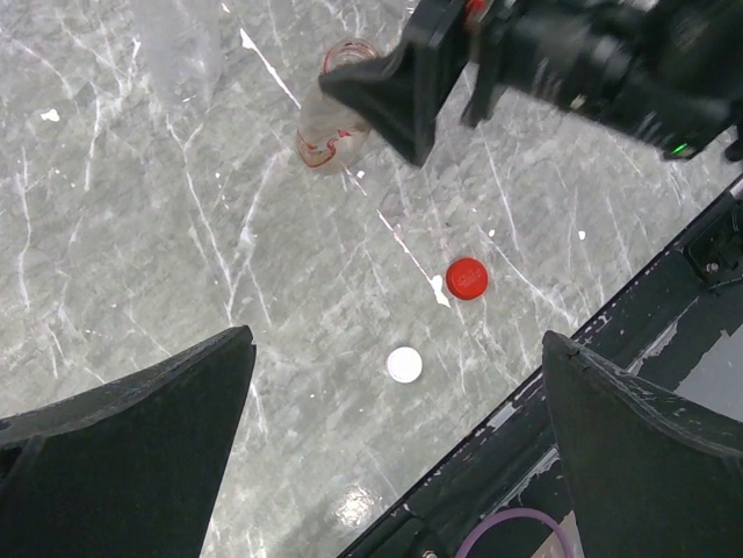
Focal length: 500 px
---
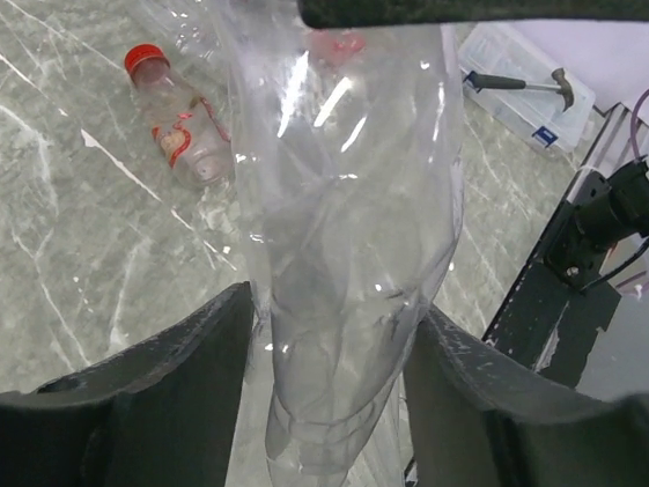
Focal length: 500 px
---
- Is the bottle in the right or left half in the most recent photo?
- Left
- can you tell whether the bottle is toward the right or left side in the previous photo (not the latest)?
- Left
